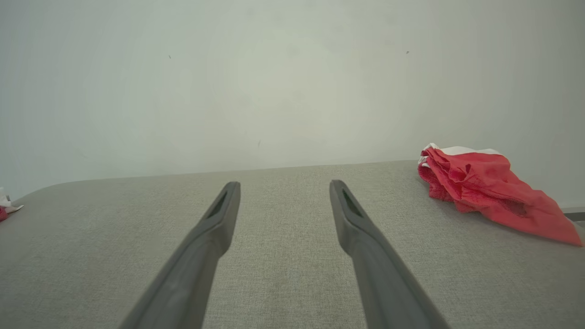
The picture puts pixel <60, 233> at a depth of 32.5 centimetres.
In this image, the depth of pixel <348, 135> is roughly 60.6 centimetres.
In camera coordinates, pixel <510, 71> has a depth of 50.5 centimetres.
